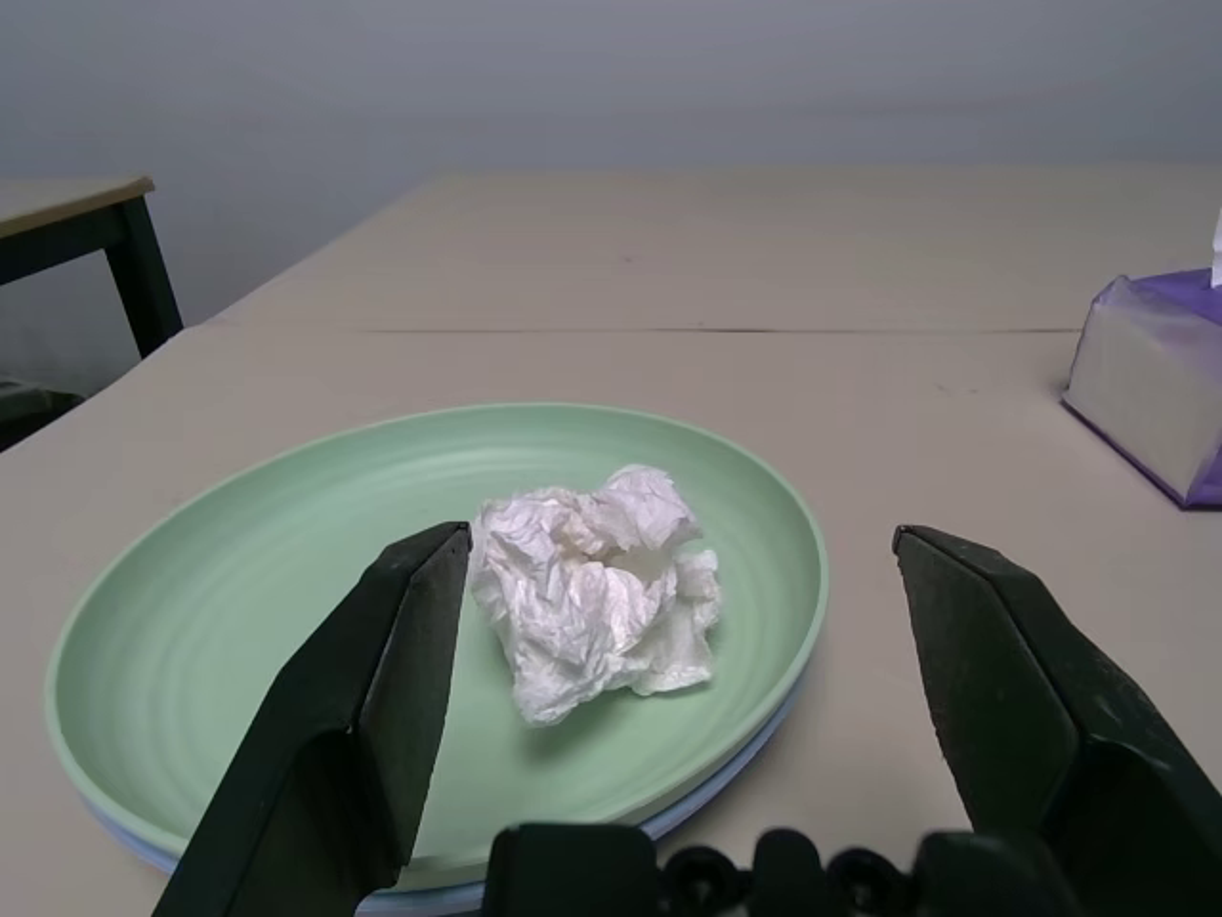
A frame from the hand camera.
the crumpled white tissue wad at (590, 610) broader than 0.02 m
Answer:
yes
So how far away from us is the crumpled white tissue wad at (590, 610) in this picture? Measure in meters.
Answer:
Close to 0.154 m.
